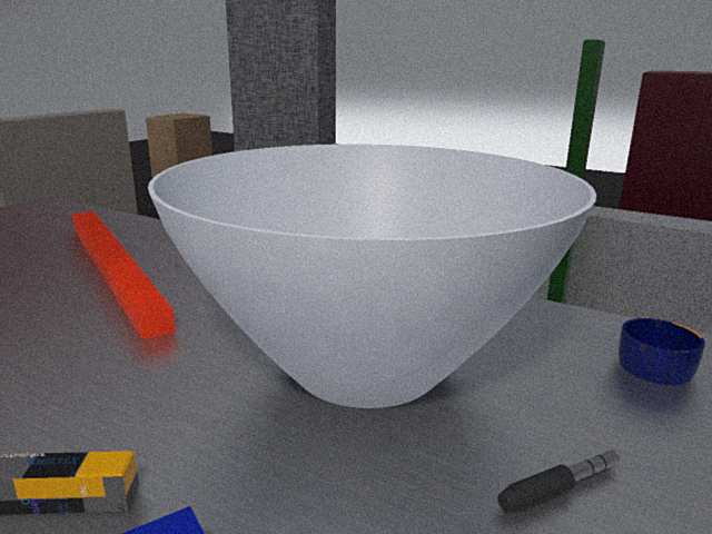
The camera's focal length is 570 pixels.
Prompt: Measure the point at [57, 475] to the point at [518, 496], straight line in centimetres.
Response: Approx. 18.1 centimetres.

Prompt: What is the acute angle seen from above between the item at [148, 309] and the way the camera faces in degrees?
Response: Approx. 33°.

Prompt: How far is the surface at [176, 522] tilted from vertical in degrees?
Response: Approx. 90°.

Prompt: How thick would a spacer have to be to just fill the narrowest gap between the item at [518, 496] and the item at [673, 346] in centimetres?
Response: Approx. 8.5 centimetres.

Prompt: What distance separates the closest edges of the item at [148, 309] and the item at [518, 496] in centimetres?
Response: Approx. 23.2 centimetres.

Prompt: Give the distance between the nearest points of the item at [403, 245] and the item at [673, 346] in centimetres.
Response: Approx. 7.5 centimetres.

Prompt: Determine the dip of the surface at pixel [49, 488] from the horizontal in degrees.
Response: Approx. 90°.

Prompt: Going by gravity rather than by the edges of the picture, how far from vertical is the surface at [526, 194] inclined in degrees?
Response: Approx. 23°.

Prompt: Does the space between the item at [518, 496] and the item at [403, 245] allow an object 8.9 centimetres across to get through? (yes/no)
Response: No.

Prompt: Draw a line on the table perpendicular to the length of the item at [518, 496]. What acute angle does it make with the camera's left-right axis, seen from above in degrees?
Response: Approx. 63°.

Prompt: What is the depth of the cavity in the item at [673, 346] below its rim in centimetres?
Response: Approx. 1.9 centimetres.

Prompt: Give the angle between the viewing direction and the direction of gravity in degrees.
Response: Approx. 70°.

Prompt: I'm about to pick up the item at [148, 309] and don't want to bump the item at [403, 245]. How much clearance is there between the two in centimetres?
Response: Approx. 6.2 centimetres.

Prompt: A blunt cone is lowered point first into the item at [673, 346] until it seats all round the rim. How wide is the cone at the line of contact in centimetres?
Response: Approx. 4.0 centimetres.

